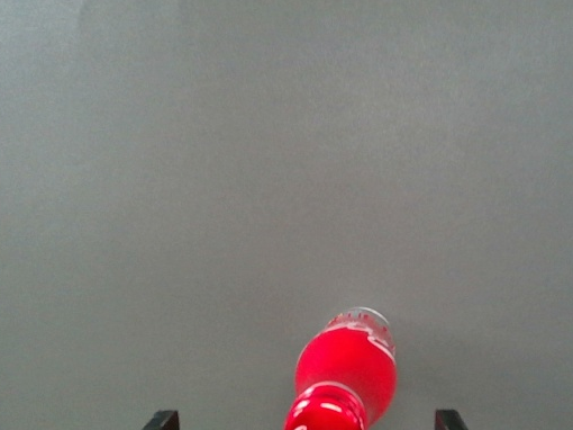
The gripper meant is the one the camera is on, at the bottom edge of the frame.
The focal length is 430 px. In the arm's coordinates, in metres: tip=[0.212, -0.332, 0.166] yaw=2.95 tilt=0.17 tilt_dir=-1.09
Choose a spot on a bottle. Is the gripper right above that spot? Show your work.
Bottle: pixel (345, 372)
Going straight down, the gripper lands at: (302, 417)
Offset right in the picture ~ 0.013 m
Offset up in the picture ~ 0.008 m
Picture right, in the arm's axes = (cos(yaw), sin(yaw)) = (cos(2.95), sin(2.95)) = (-0.982, 0.190)
Picture up, in the arm's axes = (-sin(yaw), cos(yaw)) = (-0.190, -0.982)
Move = offset right * picture right + offset up * picture up = 0.013 * (-0.982, 0.190) + 0.008 * (-0.190, -0.982) = (-0.014, -0.005) m
Goal = tip + move = (0.212, -0.332) + (-0.014, -0.005) = (0.198, -0.337) m
Length of the move = sqrt((-0.014)**2 + (-0.005)**2) = 0.015 m
Lined up (within 0.02 m)? 0.015 < 0.02, so yes
